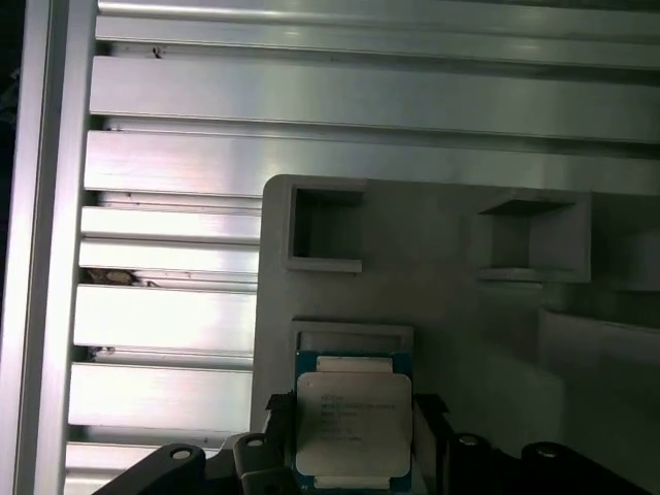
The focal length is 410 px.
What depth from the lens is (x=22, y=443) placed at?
0.664 ft

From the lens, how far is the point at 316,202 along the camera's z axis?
0.196 metres

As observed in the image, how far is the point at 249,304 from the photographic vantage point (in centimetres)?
20.7

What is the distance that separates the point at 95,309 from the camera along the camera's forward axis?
0.678ft

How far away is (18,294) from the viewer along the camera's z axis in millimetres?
205

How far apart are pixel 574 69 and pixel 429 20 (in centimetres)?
8.2

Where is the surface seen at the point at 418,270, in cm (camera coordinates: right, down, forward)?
(4.4, 0.9, 20.3)

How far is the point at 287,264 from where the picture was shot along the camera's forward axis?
0.540ft

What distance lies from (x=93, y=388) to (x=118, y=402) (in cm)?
1.5

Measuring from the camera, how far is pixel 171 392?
20.6 centimetres

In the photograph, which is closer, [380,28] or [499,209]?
[499,209]

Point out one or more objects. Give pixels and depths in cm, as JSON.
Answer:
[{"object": "raised block", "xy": [353, 336], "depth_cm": 19.0}, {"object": "cpu", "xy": [353, 423], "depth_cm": 14.5}]

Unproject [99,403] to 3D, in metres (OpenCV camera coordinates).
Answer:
(-0.117, 0.077, 0.205)

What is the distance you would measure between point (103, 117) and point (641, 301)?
29.4 centimetres

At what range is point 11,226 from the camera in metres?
0.207

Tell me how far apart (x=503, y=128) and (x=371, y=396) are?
6.09 inches

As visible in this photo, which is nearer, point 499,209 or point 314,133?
point 499,209
